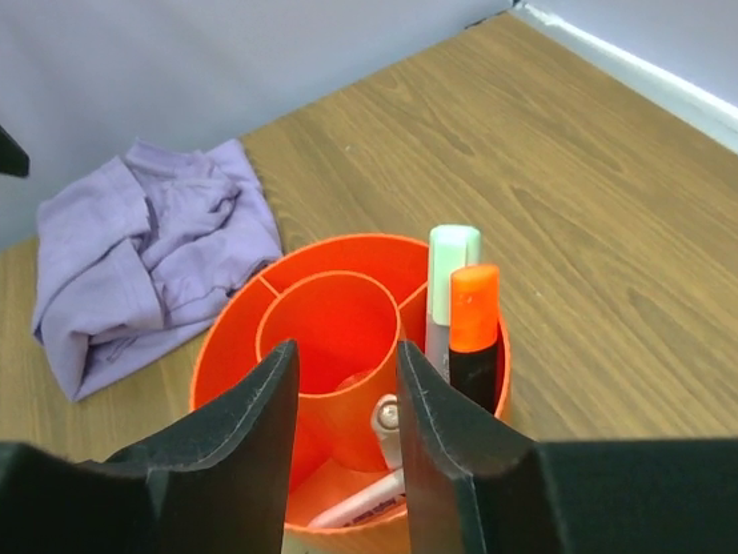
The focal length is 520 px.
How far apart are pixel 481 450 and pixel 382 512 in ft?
0.506

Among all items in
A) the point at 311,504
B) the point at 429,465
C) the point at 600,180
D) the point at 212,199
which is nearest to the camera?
the point at 429,465

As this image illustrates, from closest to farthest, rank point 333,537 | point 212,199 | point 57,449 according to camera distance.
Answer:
point 333,537
point 57,449
point 212,199

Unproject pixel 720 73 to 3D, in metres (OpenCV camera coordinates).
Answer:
(0.281, -0.162, 0.416)

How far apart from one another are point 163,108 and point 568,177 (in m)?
0.398

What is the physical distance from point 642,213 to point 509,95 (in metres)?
0.177

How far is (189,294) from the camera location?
0.388 metres

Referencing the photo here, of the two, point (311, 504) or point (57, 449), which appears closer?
point (311, 504)

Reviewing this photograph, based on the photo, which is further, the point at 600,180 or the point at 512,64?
the point at 512,64

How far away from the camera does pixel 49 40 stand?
0.457 meters

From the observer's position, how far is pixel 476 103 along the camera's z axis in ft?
1.583

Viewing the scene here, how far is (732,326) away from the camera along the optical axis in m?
0.304

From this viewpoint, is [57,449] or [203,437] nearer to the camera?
[203,437]

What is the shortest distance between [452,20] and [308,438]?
20.74 inches

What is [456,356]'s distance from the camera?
226 millimetres

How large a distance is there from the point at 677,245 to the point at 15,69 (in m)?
0.557

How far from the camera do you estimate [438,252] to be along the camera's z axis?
0.237m

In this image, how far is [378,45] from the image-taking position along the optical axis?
586mm

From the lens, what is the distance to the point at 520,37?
531mm

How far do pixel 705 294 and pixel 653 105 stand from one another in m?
0.190

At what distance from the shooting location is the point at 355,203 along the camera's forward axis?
0.438m

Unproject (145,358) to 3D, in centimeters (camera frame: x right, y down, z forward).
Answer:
(-16.3, 6.0, 37.9)

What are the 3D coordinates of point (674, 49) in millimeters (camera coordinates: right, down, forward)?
(260, -193, 444)
